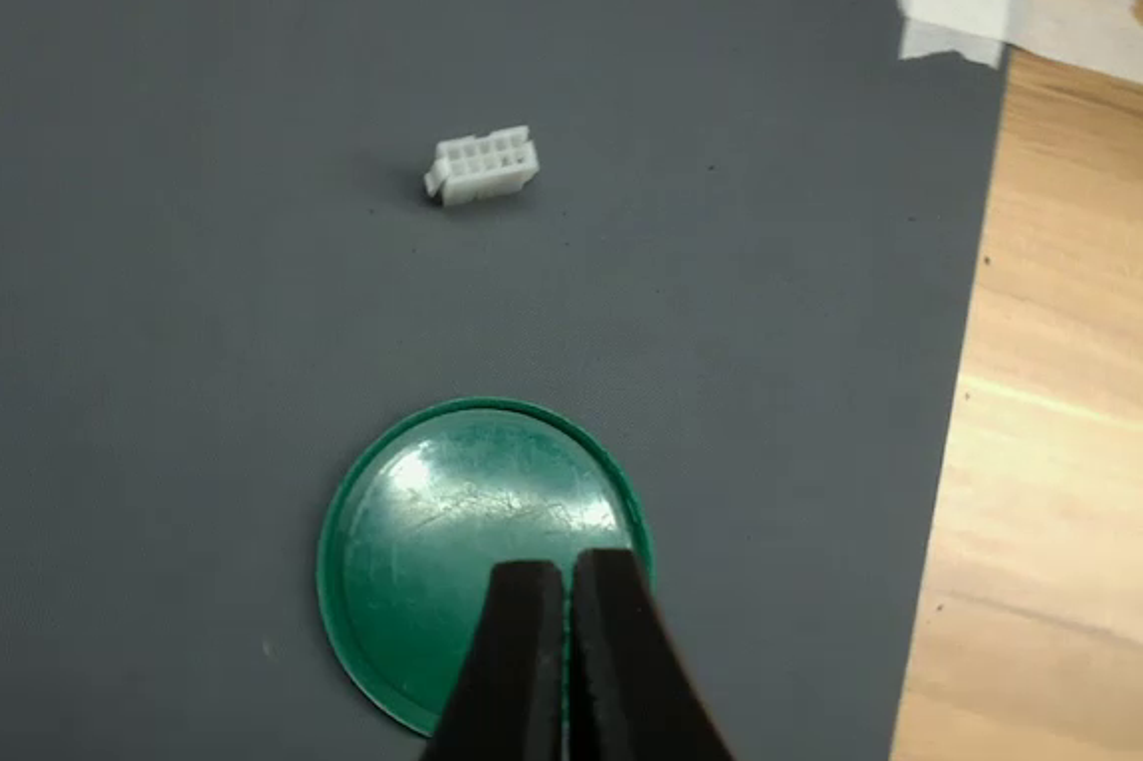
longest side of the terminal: 1.2 inches
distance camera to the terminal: 12.3 inches
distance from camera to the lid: 12.2 inches
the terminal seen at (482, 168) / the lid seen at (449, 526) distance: 3.7 inches
